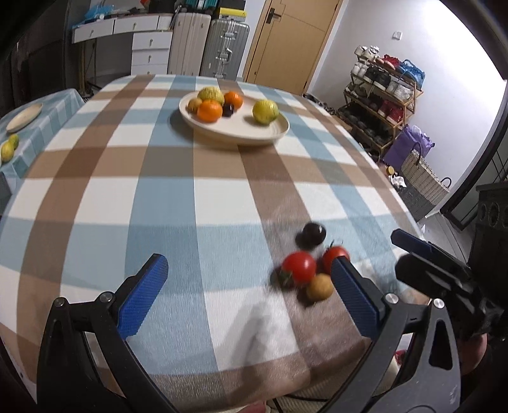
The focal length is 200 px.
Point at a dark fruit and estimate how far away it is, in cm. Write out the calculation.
Pixel: (314, 233)
Endpoints: (308, 244), (319, 223)
Span in pixels = sqrt((319 - 308)**2 + (244 - 223)**2) = 24 px
Actual span ~ 2.4 cm
Distance from the camera = focal length * actual span / span in pixels = 200 * 2.4 / 24 = 20.0 cm
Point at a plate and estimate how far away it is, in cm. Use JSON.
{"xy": [238, 128], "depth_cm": 32.1}
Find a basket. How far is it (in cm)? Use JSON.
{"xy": [413, 195], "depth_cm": 85.1}
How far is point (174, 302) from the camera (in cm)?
12.7
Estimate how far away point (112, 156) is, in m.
0.21
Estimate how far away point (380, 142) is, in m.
1.33
